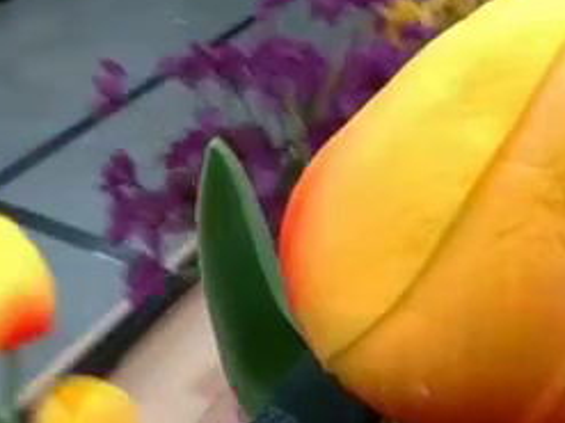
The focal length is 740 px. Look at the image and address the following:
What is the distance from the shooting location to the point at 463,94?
0.07m

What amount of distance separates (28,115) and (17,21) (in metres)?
0.90

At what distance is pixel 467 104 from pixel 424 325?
0.02 meters

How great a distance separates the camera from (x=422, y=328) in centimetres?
6.9

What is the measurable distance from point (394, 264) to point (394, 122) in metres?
0.01

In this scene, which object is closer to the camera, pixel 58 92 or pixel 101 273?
pixel 101 273

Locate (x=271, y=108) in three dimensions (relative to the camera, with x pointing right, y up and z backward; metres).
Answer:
(-0.005, 0.049, -0.357)

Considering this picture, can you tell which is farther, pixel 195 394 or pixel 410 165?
pixel 195 394

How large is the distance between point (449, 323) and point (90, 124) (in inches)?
107.41

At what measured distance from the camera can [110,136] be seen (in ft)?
8.65

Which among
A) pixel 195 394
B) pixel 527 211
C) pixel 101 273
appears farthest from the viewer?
pixel 101 273

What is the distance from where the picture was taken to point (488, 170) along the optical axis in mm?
68

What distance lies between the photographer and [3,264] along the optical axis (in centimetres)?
25.2

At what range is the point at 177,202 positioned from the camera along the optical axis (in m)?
0.37

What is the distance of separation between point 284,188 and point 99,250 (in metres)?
1.83

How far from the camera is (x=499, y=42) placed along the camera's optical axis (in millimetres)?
71

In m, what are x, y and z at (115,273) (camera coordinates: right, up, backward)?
(-0.449, -0.167, -2.025)

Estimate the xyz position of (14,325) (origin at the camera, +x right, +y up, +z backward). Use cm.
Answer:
(-8.9, -3.8, -25.0)

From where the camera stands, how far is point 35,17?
3.48m

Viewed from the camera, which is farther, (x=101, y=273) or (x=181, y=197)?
(x=101, y=273)

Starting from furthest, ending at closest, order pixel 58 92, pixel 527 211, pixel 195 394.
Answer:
pixel 58 92
pixel 195 394
pixel 527 211

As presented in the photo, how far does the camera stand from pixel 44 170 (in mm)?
2429

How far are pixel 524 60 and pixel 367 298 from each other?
0.090ft
